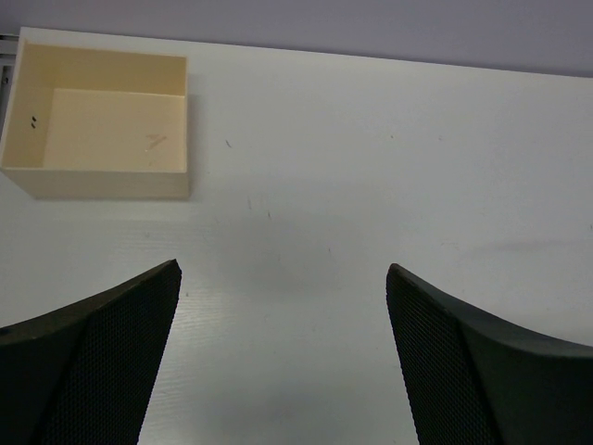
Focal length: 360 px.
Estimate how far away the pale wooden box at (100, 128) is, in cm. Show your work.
Actual size ≈ 16.8 cm
Opposite edges: (91, 198), (111, 50)
Apparent size = sqrt((111 - 91)^2 + (198 - 50)^2) = 149 px
Distance = focal length * actual size / apparent size = 360 * 16.8 / 149 = 40.6 cm
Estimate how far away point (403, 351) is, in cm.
12.3
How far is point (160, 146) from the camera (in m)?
0.44
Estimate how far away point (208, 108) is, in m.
0.48
